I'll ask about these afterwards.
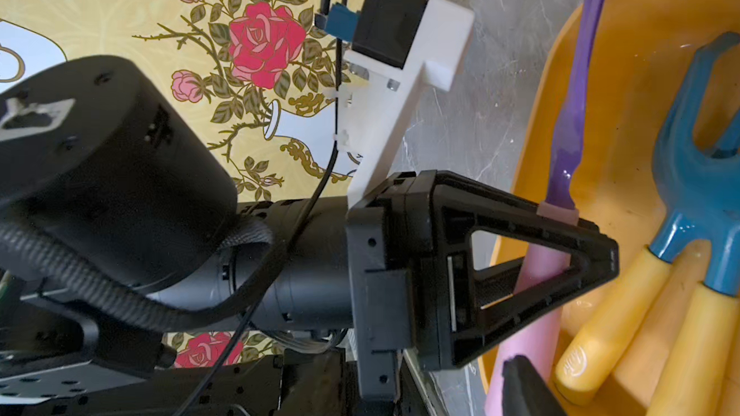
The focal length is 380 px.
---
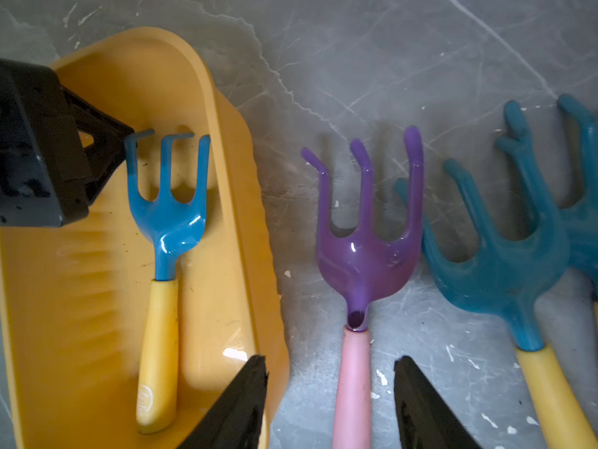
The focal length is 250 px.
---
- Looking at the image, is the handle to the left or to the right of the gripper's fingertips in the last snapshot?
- Right
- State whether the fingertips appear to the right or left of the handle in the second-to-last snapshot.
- Left
